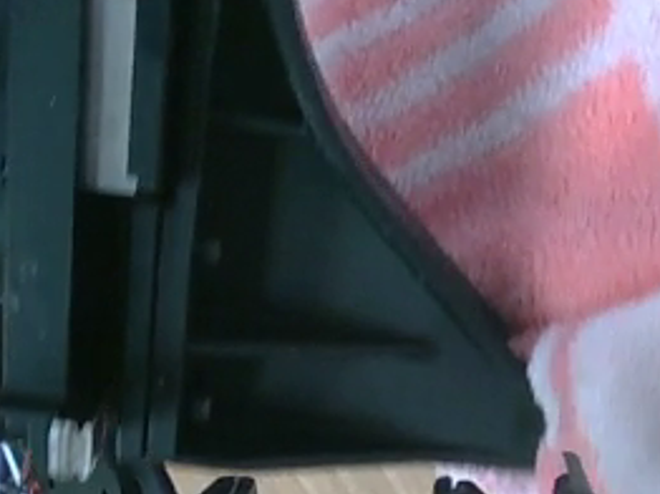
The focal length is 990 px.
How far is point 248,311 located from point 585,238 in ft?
0.212

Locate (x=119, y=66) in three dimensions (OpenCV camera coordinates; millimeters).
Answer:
(-30, -25, 147)

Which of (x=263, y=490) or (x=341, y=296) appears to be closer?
(x=341, y=296)

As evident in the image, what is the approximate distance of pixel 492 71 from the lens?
20.7cm

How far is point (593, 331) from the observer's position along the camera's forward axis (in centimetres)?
17.9

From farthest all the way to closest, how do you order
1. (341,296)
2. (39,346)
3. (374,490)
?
(374,490) > (341,296) > (39,346)

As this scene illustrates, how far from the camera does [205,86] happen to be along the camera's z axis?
0.503 ft

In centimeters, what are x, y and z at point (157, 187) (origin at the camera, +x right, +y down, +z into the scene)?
(-2.6, -0.9, 15.3)

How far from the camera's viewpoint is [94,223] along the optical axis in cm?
15.4

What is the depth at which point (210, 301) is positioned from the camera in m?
0.172

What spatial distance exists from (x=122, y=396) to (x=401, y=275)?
5.3cm

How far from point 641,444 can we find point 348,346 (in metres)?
0.055

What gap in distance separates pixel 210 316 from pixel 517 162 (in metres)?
0.071

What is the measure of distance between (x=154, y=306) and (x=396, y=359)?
0.047 meters

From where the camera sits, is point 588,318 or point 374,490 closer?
point 588,318

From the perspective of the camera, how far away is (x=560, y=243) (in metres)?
0.190

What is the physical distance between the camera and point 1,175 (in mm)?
155

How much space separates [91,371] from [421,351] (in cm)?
6.0

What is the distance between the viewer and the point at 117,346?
16.4cm

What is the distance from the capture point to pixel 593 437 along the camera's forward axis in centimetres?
17.7

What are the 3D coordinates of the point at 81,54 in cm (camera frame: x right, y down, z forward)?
(-3.4, -2.6, 14.3)

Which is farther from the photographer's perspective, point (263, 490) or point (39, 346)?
point (263, 490)

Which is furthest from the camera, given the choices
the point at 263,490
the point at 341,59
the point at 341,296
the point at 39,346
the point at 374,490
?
the point at 263,490
